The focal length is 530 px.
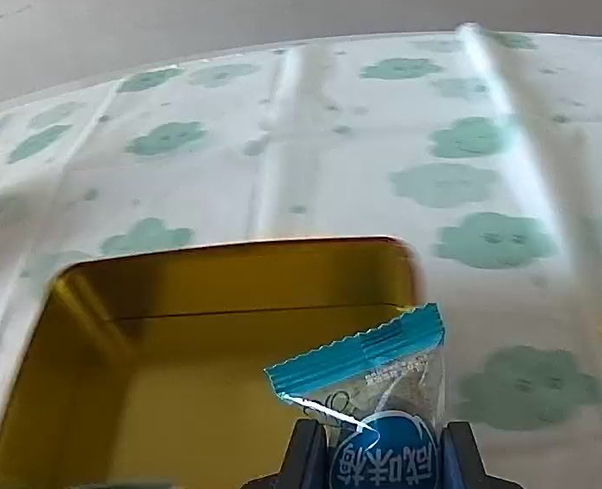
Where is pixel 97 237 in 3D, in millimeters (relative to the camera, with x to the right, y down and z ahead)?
(-137, -7, 338)

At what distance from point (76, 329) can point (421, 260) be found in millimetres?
185

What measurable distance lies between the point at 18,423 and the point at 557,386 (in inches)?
9.48

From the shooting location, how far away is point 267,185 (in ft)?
1.120

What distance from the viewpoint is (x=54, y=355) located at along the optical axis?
235 mm

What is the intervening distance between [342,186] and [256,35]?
924 mm

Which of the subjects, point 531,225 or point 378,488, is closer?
point 378,488

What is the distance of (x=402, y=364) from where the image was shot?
0.383ft

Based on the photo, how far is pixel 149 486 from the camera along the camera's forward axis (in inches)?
7.79

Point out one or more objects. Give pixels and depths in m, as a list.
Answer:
- blue-edged snack packet [376,399]: 0.112 m
- open gold tin [79,321]: 0.257 m

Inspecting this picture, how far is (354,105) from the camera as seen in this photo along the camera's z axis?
15.57 inches

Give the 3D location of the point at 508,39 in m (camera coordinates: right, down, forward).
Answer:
(0.190, -0.202, 0.455)

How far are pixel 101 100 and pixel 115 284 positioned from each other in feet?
1.004

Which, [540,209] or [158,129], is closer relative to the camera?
[540,209]

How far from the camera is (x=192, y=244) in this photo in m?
0.316

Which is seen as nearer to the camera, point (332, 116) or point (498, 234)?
point (498, 234)

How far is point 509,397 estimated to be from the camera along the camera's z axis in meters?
0.213

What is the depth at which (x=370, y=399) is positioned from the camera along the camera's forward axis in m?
0.113
